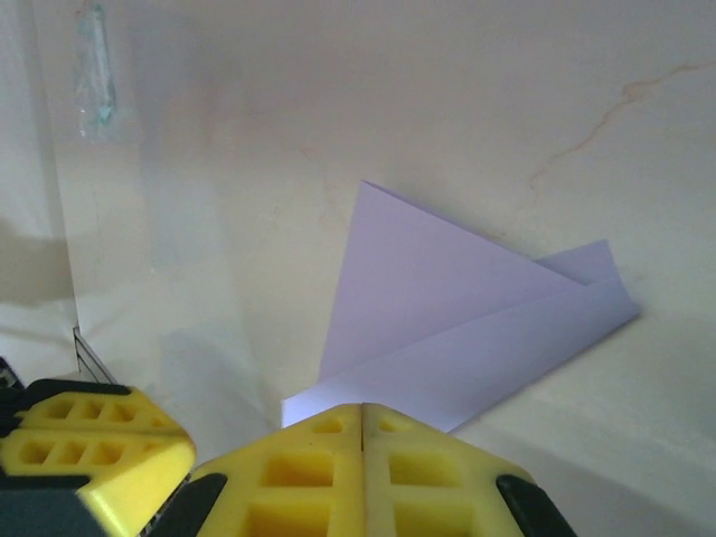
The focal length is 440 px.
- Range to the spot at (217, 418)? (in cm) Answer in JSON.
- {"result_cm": 29.8}
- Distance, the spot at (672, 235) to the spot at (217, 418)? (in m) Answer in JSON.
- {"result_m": 0.284}
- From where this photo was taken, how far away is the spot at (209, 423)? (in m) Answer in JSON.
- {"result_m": 0.312}
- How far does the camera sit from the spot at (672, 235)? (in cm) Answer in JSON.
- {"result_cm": 9.2}
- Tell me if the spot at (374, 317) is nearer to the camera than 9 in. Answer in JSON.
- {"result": true}
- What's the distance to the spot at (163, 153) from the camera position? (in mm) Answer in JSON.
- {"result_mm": 298}
